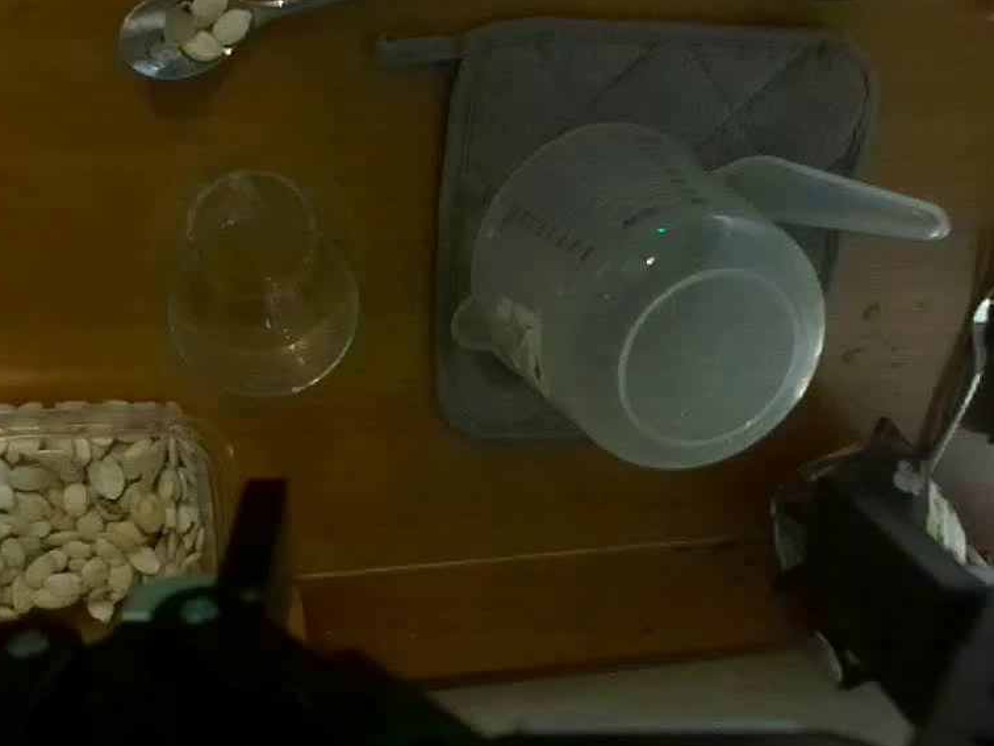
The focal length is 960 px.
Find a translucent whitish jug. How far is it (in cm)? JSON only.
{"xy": [643, 305], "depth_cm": 35.1}
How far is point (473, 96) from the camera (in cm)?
43.2
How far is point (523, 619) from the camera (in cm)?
57.3
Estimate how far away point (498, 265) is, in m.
0.43
